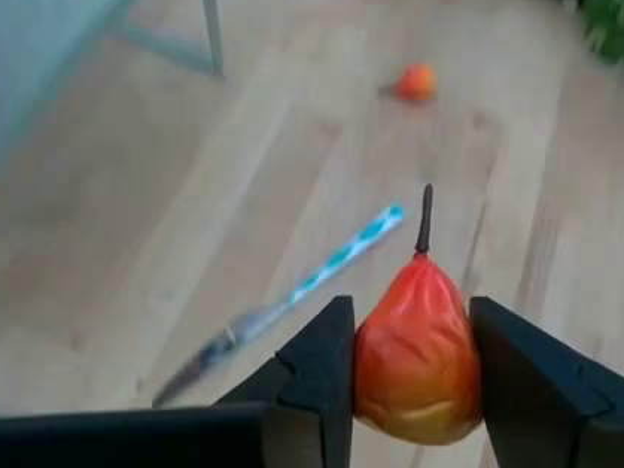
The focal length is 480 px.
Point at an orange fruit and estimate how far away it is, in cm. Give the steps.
Position in the image: (413, 82)
Opposite edges: (396, 82), (435, 82)
Apparent span = 435 - 396 = 39 px
True span ≈ 3.6 cm
Depth = focal length · true span / apparent span = 480 · 3.6 / 39 = 44.3 cm
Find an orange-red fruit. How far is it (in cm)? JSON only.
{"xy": [414, 352], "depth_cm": 9.1}
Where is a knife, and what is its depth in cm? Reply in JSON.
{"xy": [292, 303], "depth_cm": 35.4}
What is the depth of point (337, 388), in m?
0.069
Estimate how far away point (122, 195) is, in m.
0.365
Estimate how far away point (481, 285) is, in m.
0.394
